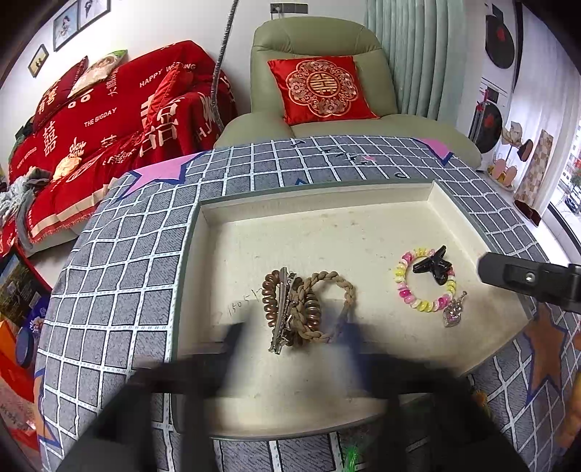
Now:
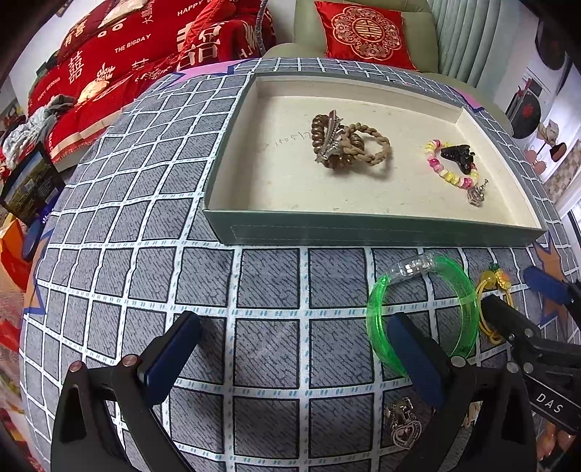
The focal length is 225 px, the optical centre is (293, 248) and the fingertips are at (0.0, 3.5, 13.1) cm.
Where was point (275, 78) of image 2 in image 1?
[221, 204]
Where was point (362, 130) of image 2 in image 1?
[321, 278]
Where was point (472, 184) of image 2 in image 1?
[448, 301]
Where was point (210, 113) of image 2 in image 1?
[162, 253]
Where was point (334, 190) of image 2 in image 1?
[293, 373]
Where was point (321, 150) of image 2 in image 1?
[273, 333]
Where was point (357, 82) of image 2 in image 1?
[312, 192]
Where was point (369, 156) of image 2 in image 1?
[325, 337]
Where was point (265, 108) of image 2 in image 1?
[216, 247]
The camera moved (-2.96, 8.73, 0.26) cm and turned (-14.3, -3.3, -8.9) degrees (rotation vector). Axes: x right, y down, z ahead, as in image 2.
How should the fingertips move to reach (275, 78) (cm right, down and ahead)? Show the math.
In image 1: (221, 204)
Lens distortion: too large to triangulate
Estimated depth ~ 20.5 cm
Right of the camera ~ -2.1 cm
Down from the camera ~ -19.7 cm
From the fingertips = (right, down, depth) - fingertips = (-2.1, -19.7, 20.5) - (0.0, 3.5, 13.1) = (-2.1, -23.2, 7.4) cm
Would closing now pinch that exact spot? no
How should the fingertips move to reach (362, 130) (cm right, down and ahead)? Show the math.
In image 1: (321, 278)
Lens distortion: too large to triangulate
Estimated depth ~ 16.9 cm
Right of the camera ~ 6.0 cm
Down from the camera ~ -10.3 cm
From the fingertips = (right, down, depth) - fingertips = (6.0, -10.3, 16.9) - (0.0, 3.5, 13.1) = (6.0, -13.8, 3.8) cm
Would closing now pinch that exact spot? no
